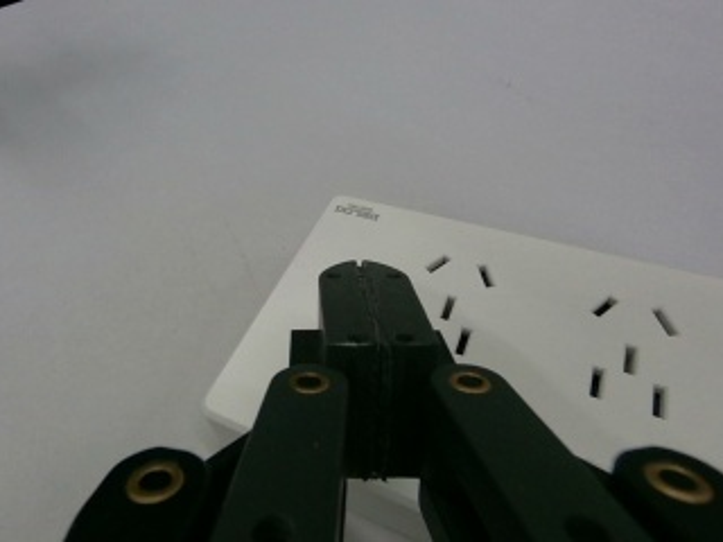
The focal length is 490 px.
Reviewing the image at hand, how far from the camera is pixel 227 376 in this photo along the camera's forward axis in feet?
0.406

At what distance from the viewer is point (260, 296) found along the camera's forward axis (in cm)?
17.0

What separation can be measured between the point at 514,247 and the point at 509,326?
1.11 inches

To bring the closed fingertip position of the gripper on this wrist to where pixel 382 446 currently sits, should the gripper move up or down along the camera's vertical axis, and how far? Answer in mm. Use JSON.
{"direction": "down", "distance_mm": 22}

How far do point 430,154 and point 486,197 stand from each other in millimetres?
35

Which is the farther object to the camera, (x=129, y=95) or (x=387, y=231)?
(x=129, y=95)

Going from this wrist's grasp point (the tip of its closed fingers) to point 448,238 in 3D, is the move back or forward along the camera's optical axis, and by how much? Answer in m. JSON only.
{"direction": "forward", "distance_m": 0.038}

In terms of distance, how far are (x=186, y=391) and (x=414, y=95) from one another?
180 mm

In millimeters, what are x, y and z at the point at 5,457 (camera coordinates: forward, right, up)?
(134, -105, -55)

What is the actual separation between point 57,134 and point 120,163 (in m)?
0.055

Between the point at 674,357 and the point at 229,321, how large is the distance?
4.94 inches

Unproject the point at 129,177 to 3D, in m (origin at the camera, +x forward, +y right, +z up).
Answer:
(0.220, -0.108, 0.044)

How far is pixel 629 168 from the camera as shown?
204 millimetres

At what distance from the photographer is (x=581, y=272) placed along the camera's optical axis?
0.461ft

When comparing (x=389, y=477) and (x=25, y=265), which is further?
(x=25, y=265)

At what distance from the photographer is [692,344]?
12.5 cm

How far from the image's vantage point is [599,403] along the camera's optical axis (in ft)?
0.380

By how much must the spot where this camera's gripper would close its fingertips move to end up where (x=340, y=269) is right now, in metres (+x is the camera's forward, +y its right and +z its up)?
(0.003, -0.003, 0.007)

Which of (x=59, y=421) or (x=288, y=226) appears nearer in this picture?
(x=59, y=421)

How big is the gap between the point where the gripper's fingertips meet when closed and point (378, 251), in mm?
39

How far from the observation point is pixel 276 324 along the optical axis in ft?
0.438

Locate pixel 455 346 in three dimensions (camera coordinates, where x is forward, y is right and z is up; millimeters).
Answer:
(127, 23, -19)

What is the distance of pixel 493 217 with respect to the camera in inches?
7.47

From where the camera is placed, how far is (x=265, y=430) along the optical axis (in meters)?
0.061

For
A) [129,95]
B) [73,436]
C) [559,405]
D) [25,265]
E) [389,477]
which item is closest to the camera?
[389,477]

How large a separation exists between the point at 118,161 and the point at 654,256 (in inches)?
8.96

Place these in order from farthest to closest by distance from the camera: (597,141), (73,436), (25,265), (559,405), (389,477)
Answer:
(597,141), (25,265), (73,436), (559,405), (389,477)
